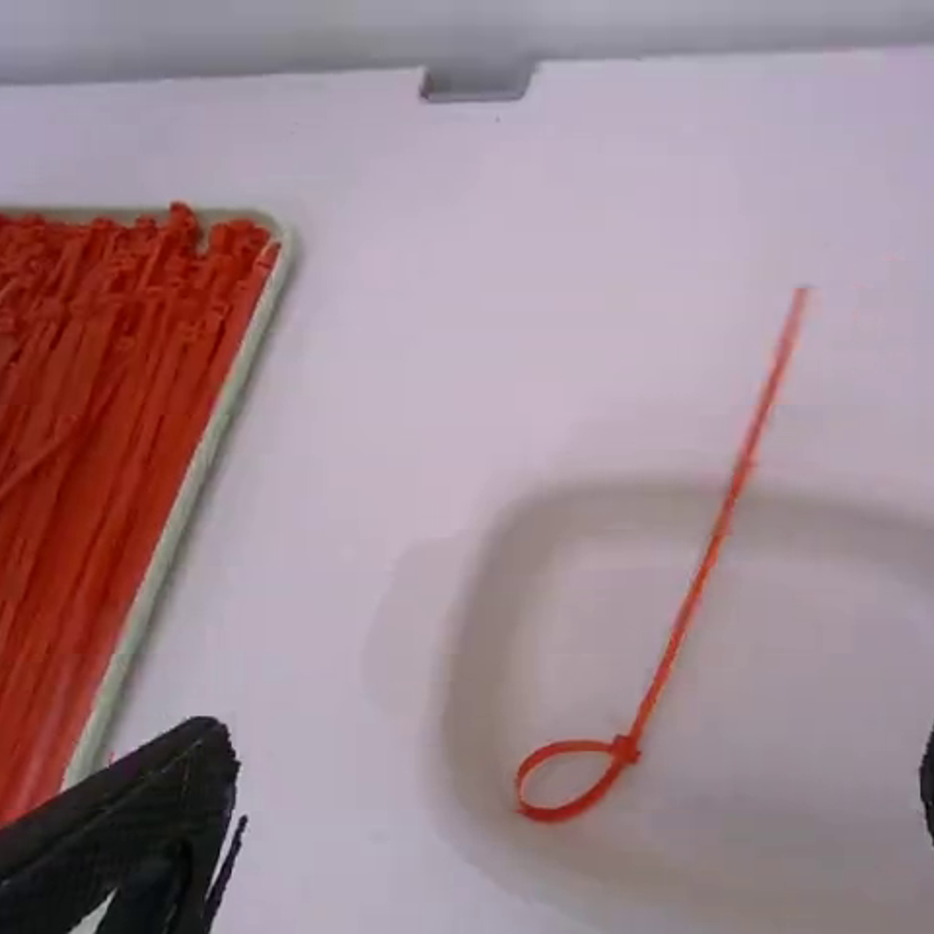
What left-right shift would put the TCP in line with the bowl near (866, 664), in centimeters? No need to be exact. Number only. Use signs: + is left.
-10

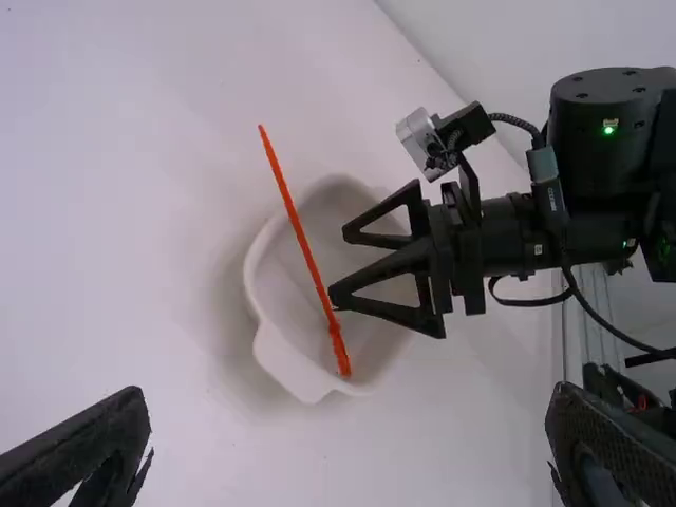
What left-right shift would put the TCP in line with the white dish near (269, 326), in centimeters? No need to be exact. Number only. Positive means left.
5

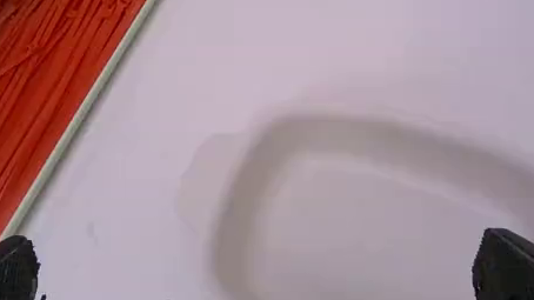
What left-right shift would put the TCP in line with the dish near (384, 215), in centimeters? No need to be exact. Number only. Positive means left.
-8

